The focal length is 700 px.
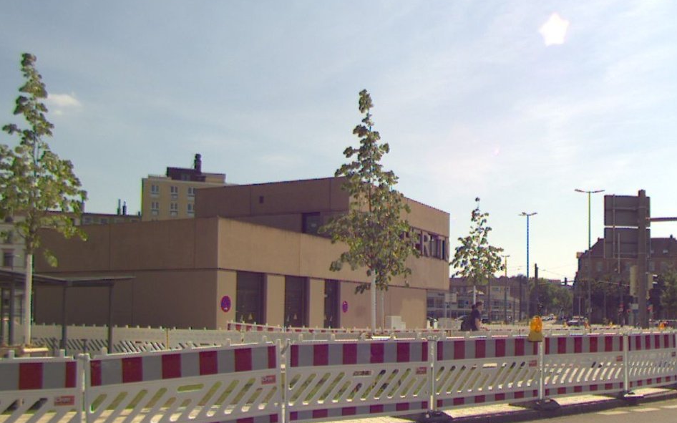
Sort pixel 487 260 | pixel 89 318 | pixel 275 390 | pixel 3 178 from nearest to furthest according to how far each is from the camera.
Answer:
pixel 3 178
pixel 275 390
pixel 89 318
pixel 487 260

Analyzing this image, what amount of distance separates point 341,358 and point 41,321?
691 inches

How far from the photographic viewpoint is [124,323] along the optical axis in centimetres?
2628

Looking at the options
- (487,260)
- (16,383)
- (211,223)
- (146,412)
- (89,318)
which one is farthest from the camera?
(487,260)

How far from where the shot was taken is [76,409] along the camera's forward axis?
10945 mm

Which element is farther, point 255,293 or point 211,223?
point 255,293

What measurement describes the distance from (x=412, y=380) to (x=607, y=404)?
5.17 meters

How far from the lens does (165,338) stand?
68.7ft

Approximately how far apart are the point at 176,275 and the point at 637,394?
57.6 ft

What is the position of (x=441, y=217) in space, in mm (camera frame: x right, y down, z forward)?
(6429, 330, 43228)

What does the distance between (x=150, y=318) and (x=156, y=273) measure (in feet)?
5.14

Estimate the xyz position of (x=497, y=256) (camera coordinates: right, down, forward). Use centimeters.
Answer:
(621, 169, 2712)

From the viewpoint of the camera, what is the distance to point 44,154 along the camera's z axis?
12683mm

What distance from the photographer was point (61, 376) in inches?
278

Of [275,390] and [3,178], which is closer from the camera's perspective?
[3,178]

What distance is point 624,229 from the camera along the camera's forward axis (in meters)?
26.5

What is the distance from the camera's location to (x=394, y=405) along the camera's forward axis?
9.00 metres

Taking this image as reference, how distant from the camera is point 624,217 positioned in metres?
26.6

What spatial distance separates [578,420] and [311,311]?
2110 centimetres

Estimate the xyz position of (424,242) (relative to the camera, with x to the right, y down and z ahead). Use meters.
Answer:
(5.02, 1.76, 40.66)

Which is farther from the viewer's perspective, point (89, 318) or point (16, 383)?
point (89, 318)

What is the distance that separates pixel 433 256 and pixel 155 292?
2006cm

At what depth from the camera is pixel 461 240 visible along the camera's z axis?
26993 millimetres
